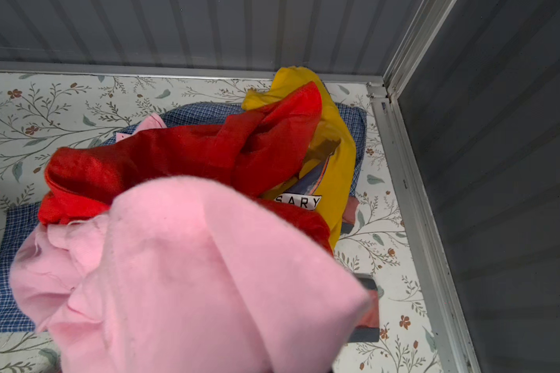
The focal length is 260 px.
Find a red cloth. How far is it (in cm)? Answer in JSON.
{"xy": [248, 153], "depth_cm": 32.4}
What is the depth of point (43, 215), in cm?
19.0
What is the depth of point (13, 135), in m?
0.391
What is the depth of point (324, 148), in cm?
35.2
